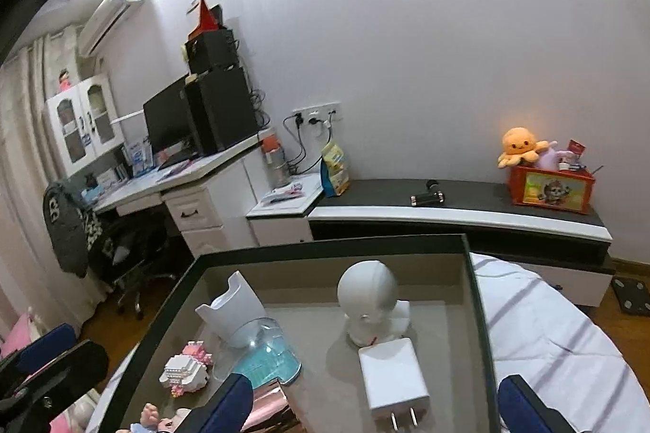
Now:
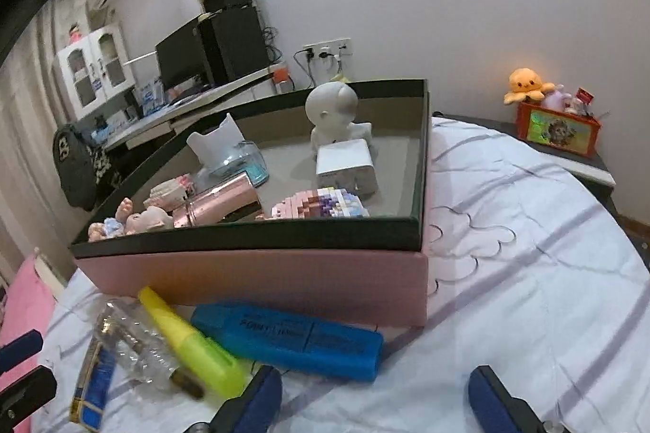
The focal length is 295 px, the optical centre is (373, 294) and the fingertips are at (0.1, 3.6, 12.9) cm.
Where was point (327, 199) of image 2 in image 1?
out of view
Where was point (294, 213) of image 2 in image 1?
out of view
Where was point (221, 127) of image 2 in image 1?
[233, 295]
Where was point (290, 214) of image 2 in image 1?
out of view
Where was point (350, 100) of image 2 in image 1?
[389, 289]
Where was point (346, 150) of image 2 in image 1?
[395, 365]
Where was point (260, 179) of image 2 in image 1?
[293, 375]
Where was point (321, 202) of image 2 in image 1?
out of view
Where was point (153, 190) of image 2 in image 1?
[169, 367]
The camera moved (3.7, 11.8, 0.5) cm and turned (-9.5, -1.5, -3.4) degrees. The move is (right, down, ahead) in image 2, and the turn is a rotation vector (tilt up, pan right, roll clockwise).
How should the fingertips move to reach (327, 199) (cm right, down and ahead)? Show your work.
Match in image 1: out of view, so can't triangulate
Estimated depth ~ 15.2 cm
Right of the camera ~ -2.5 cm
Down from the camera ~ -5.2 cm
Offset = (right, down, depth) - fingertips = (-2.5, -5.2, 15.2) - (0.1, 3.6, 12.9) = (-2.6, -8.8, 2.3) cm
Would the fingertips close on that exact spot? no
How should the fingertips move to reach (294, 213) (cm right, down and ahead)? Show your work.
Match in image 1: out of view, so can't triangulate
Estimated depth ~ 14.3 cm
Right of the camera ~ -4.0 cm
Down from the camera ~ -4.2 cm
Offset = (right, down, depth) - fingertips = (-4.0, -4.2, 14.3) - (0.1, 3.6, 12.9) = (-4.1, -7.8, 1.4) cm
Would the fingertips close on that exact spot? no
